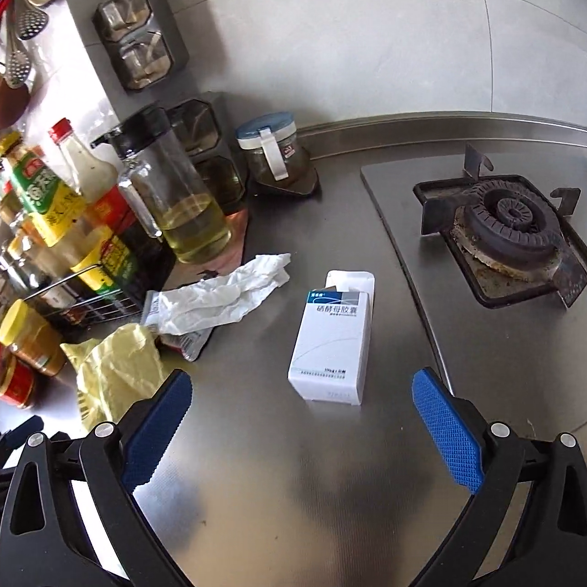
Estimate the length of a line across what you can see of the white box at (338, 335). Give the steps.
Physical size ≈ 4.7 cm
Endpoints: (298, 331), (368, 339)
Size in pixels = √((368 - 298)² + (339 - 331)²) = 70 px
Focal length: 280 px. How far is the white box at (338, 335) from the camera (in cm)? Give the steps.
Depth = focal length · physical size / size in pixels = 280 · 4.7 / 70 = 18.8 cm
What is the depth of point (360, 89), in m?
0.361
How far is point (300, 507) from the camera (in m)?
0.154
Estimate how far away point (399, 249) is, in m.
0.263
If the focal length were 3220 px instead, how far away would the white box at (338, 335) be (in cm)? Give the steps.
Depth = focal length · physical size / size in pixels = 3220 · 4.7 / 70 = 216.2 cm
